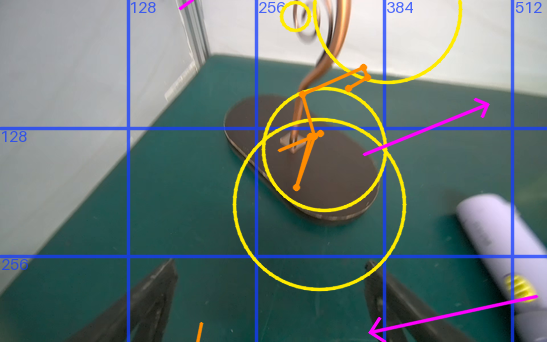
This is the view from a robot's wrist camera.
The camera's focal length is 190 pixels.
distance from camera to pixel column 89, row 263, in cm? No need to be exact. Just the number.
18
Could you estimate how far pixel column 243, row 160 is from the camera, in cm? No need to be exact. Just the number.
24
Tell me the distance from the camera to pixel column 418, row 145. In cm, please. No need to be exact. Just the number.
26
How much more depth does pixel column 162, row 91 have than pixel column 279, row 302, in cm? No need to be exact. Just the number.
19
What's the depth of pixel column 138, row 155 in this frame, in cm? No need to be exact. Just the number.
26
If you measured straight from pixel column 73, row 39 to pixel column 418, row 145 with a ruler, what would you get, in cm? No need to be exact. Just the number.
45
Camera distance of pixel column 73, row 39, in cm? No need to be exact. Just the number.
22
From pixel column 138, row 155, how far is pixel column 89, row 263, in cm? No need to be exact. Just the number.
13
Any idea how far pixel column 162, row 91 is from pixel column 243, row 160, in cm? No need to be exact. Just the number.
23
